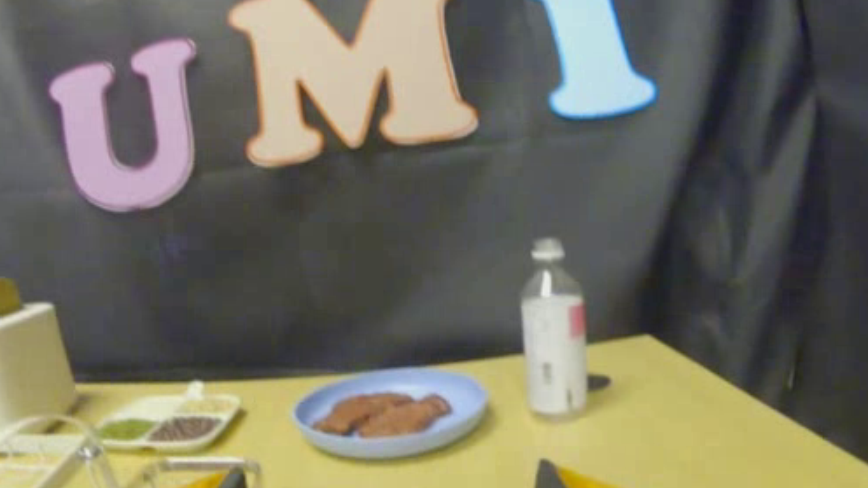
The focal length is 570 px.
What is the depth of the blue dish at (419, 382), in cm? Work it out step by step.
Physical size ≈ 19.3 cm
Opposite edges: (297, 422), (485, 405)
Size in the image = √((485 − 297)² + (422 − 405)²) = 189 px
Distance from the camera = focal length × physical size / size in the image = 570 × 19.3 / 189 = 58.2 cm
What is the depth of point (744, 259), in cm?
73.2
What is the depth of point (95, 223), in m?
0.913
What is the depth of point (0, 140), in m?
0.876
